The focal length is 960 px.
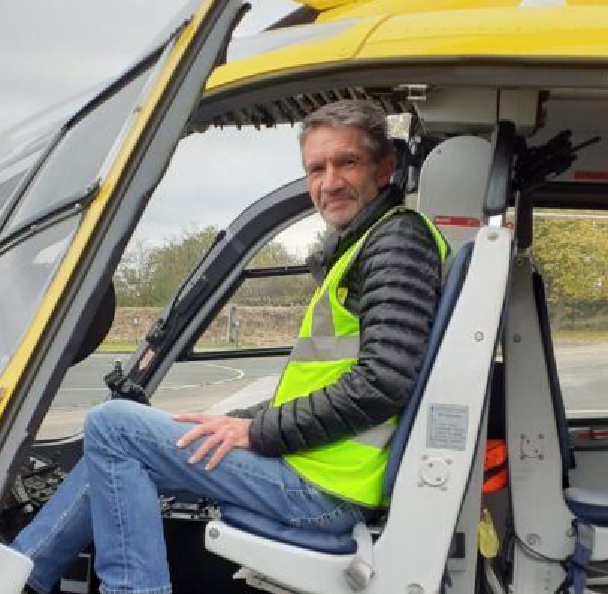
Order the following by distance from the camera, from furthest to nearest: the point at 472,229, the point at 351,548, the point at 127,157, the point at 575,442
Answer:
1. the point at 575,442
2. the point at 472,229
3. the point at 351,548
4. the point at 127,157

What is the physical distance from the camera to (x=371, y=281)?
2177 millimetres

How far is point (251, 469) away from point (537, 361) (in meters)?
1.20

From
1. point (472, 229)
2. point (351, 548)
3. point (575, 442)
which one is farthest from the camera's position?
point (575, 442)

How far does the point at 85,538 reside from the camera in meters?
2.55

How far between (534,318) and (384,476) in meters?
1.05

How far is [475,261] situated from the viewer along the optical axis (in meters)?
2.20

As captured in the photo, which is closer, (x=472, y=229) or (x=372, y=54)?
(x=372, y=54)

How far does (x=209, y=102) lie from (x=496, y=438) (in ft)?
4.98

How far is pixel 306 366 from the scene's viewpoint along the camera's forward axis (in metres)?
2.25

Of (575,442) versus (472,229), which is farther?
(575,442)

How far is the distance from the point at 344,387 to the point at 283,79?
0.72m

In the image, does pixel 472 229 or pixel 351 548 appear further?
pixel 472 229

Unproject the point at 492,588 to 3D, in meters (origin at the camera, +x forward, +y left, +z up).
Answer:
(2.90, -0.57, -0.89)

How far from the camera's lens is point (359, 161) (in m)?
2.38

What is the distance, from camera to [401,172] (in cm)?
299

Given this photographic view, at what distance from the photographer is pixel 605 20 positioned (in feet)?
7.17

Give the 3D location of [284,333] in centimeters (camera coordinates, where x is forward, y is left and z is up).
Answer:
(376, 8, -14)

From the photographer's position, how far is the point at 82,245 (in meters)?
1.73

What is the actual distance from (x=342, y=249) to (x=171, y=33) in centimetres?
66

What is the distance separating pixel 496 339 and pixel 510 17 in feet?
2.34

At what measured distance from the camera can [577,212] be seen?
3599 mm

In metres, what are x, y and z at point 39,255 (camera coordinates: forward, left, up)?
(1.89, 0.52, 0.08)
